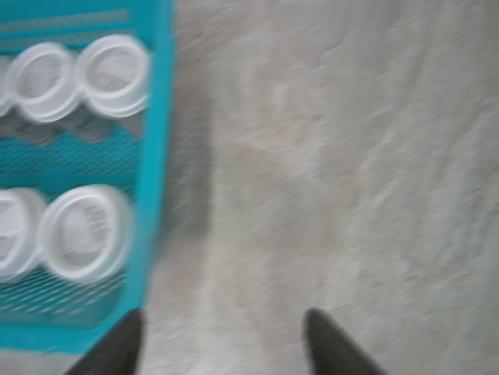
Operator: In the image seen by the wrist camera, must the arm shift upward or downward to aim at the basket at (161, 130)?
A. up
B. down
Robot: A
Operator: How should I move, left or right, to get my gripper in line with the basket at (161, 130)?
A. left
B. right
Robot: A
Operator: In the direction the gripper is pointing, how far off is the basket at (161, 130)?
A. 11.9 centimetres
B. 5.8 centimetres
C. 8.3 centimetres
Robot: C
